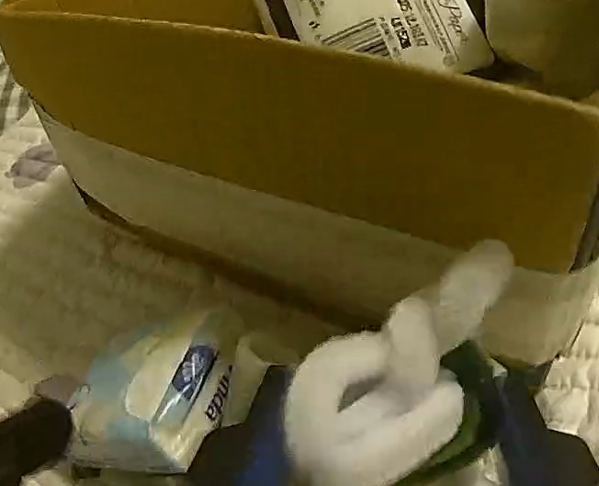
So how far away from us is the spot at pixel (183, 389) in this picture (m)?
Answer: ~0.146 m
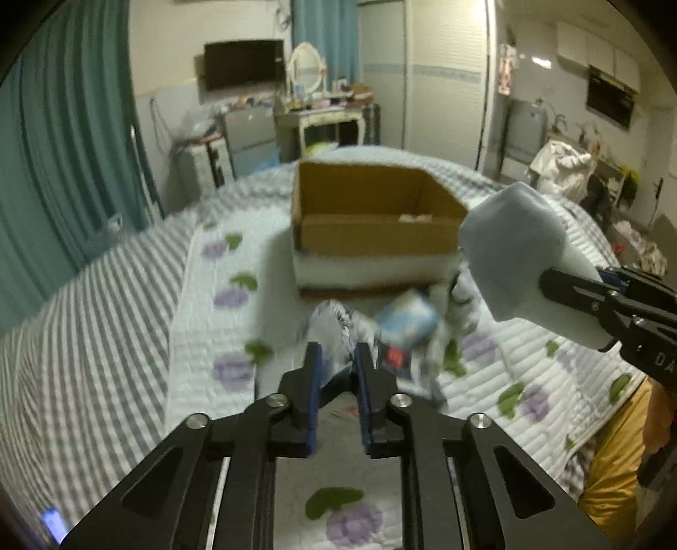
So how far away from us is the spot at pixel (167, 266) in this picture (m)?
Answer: ~0.348 m
